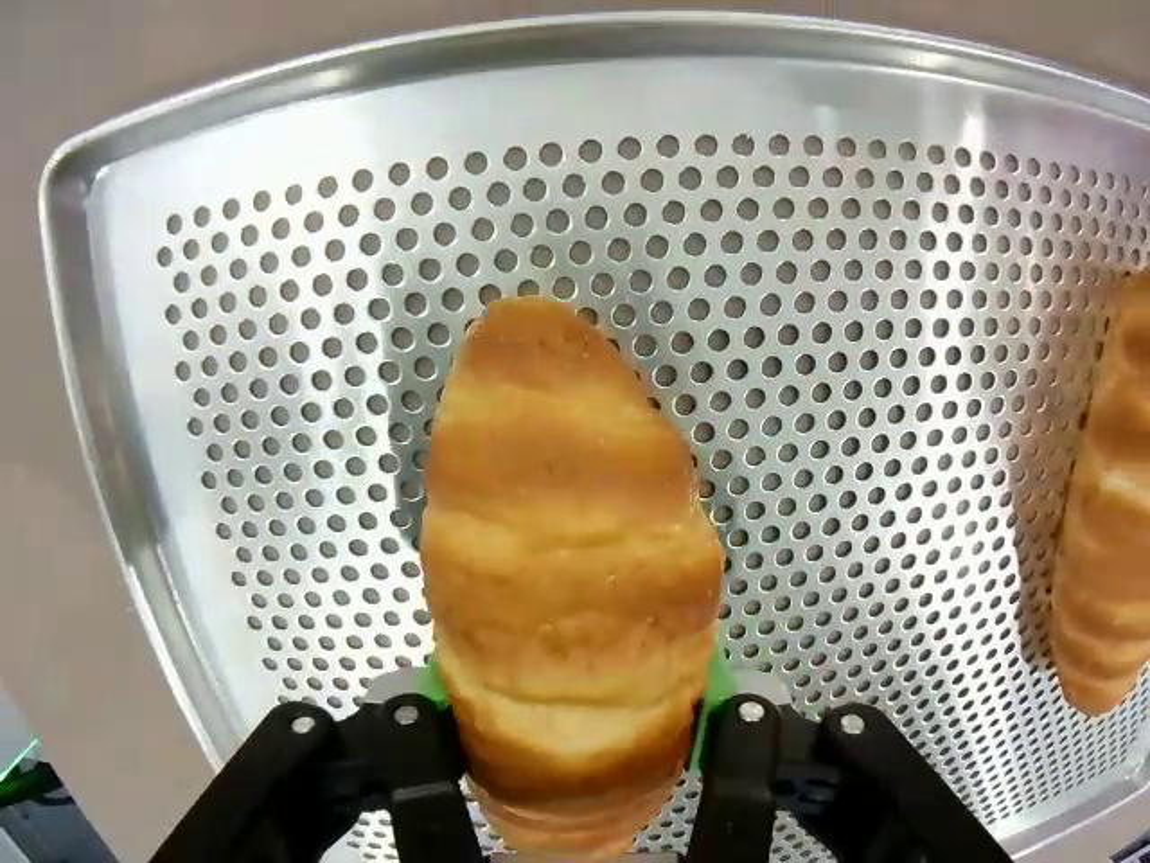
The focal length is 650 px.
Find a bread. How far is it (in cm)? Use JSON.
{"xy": [572, 552], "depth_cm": 9.5}
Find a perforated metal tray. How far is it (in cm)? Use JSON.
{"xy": [852, 238], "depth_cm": 13.2}
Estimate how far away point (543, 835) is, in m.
0.105
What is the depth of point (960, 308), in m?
0.138
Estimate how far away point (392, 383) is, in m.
0.140
